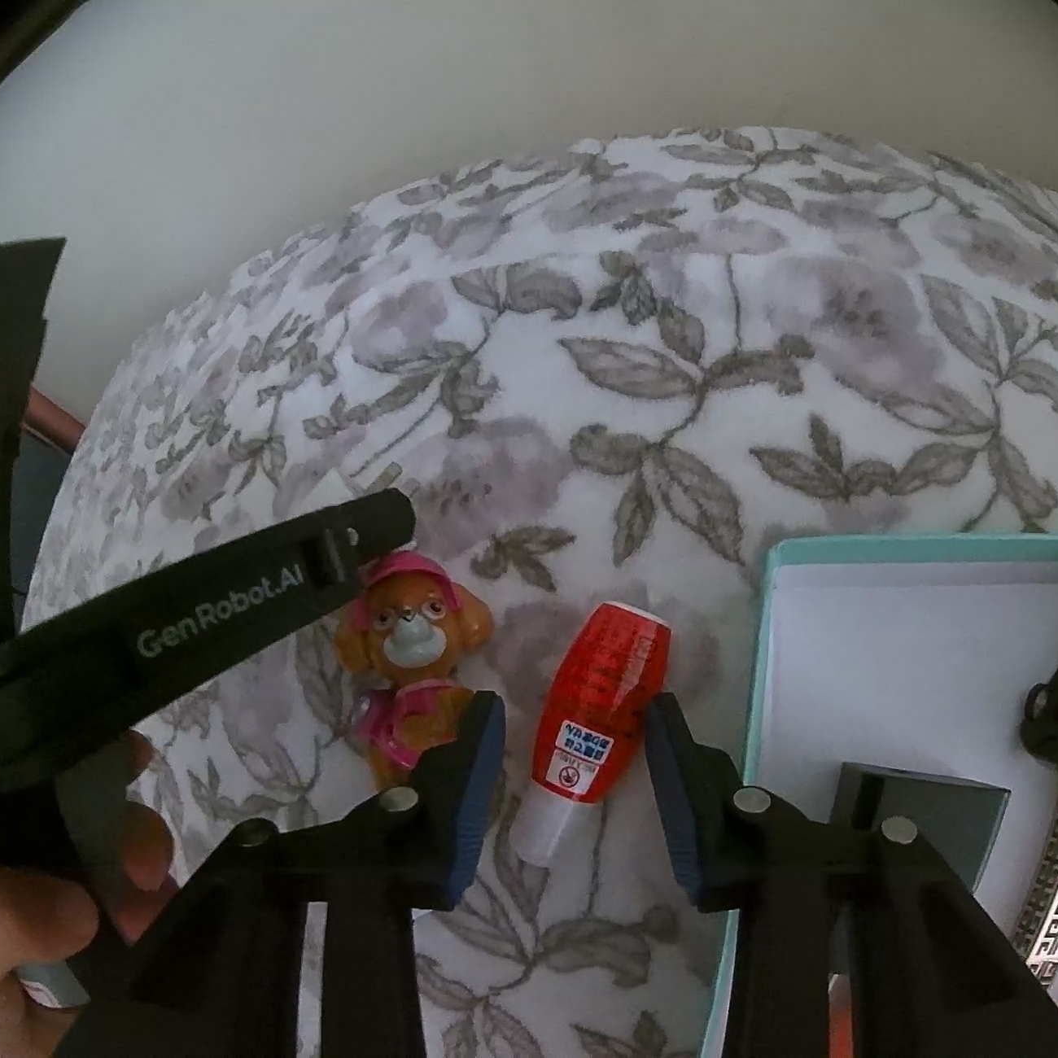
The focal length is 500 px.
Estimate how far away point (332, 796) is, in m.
0.16
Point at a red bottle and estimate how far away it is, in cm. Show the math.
Location: (611, 670)
Edges: (541, 718), (632, 755)
Apparent span = sqrt((632 - 541)^2 + (755 - 718)^2) = 98 px
True span ≈ 2.6 cm
Distance from the camera = focal length * true span / apparent span = 500 * 2.6 / 98 = 13.3 cm
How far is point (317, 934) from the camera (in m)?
0.14
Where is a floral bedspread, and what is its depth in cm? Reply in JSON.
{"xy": [625, 365], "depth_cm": 17.5}
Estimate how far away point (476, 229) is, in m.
0.24
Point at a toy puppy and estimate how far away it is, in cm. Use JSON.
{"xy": [413, 622], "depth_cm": 13.5}
